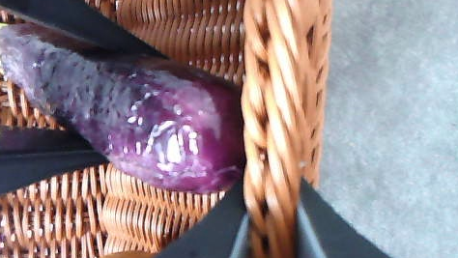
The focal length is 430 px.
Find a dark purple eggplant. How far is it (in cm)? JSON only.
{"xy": [165, 121], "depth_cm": 10.9}
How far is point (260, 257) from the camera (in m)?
0.100
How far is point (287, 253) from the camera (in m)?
0.102
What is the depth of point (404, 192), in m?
0.221
